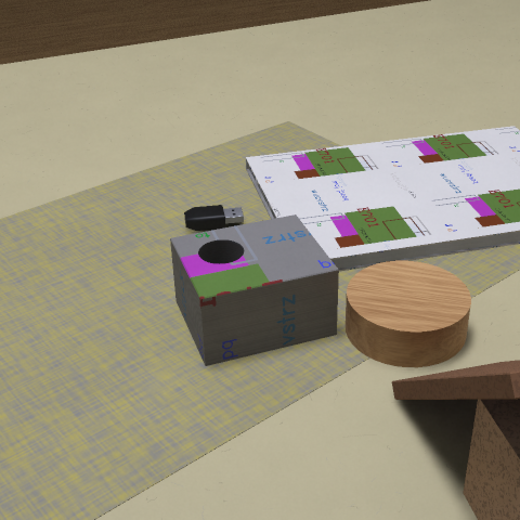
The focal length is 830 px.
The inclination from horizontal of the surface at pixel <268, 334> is 90 degrees.
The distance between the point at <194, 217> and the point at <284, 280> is 5 inches.
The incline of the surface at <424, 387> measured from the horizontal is 90 degrees.
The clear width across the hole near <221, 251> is 1 inch.
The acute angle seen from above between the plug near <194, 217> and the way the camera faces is 82 degrees.
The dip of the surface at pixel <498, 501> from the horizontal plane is 90 degrees.
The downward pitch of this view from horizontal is 33 degrees.
